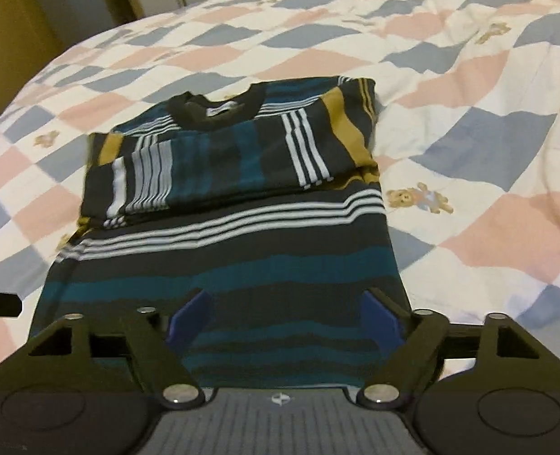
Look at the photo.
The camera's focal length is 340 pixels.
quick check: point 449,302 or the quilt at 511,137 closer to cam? Point 449,302 is the nearer one.
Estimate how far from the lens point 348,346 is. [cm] 26.7 cm from the camera.
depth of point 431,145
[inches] Maybe 16.1 in.
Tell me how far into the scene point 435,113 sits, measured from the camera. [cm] 43.4 cm.
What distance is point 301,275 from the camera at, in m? Close to 0.313 m.
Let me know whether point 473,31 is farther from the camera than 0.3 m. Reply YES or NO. YES
